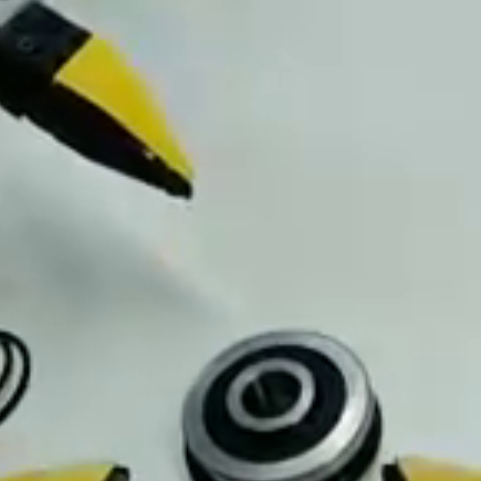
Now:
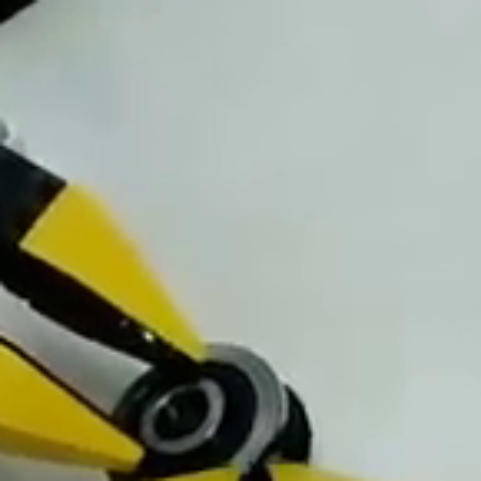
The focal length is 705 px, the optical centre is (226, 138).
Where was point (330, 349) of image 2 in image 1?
[385, 344]
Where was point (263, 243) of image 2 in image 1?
[325, 232]
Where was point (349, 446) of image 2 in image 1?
[398, 438]
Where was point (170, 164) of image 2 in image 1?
[233, 137]
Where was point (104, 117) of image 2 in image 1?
[165, 79]
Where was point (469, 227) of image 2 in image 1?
out of view
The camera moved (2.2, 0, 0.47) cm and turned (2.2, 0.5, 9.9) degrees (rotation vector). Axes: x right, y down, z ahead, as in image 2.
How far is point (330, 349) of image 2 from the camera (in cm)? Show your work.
In image 1: (385, 344)
Lens distortion: too large to triangulate
Estimated depth ≈ 15.9 cm
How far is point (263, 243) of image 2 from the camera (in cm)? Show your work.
In image 1: (325, 232)
Lens distortion: small
Corrected for the turn = (325, 232) rotated by (-2.2, -0.5, -9.9) degrees = (336, 241)
Disparity in x = 336 − 263 = 73 px
Pixels from centre = 336 − 226 = 110 px
Depth = (focal length × move right − pixels from centre × move ahead) / disparity = (705 × 2.2 − 110 × 0.47) / 73 = (1551 − 51.7) / 73 = 1499.3 / 73 = 20.5 cm
